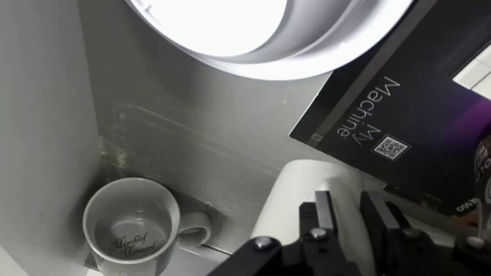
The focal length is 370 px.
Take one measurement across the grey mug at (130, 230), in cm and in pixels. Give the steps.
True size ≈ 9.0 cm
Opposite edges: (94, 257), (174, 199)
Size in the image = √((174 - 94)² + (257 - 199)²) = 99 px
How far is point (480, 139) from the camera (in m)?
0.215
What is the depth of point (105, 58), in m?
0.255
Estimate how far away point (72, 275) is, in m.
0.432
